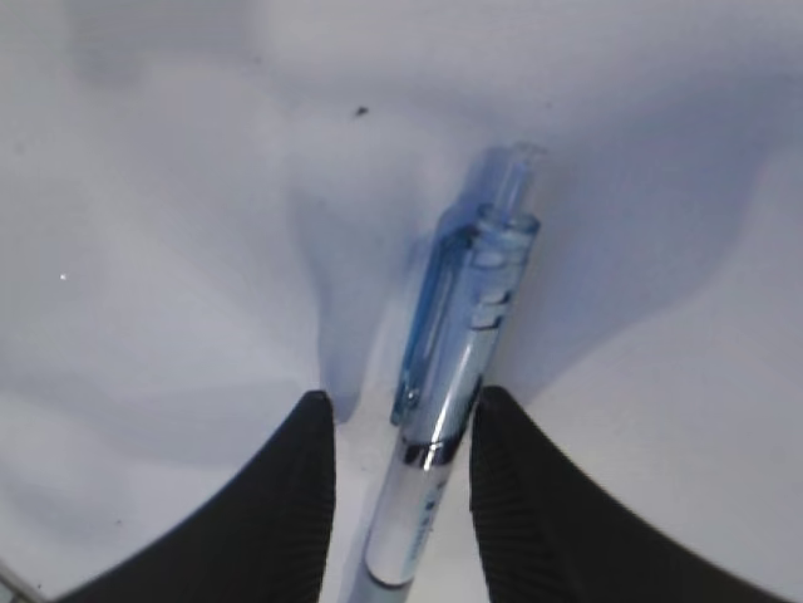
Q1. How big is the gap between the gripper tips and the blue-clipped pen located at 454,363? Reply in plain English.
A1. Right now, the blue-clipped pen located at 454,363 is 19 millimetres from the gripper tips.

